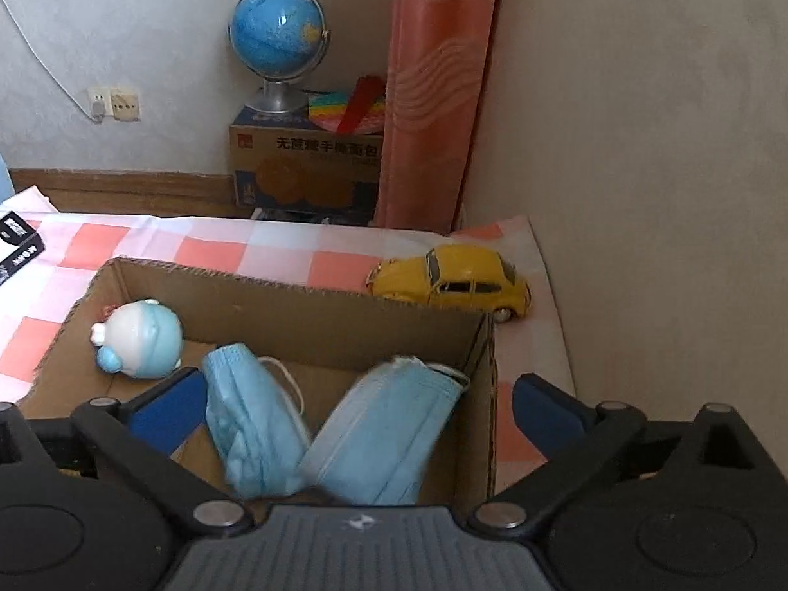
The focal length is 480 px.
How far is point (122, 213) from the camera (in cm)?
129.0
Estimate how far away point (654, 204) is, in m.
0.223
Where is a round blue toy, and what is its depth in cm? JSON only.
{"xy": [276, 30], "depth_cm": 84.1}
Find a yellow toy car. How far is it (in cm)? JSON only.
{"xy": [454, 274], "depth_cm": 31.6}
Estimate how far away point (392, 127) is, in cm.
74.9
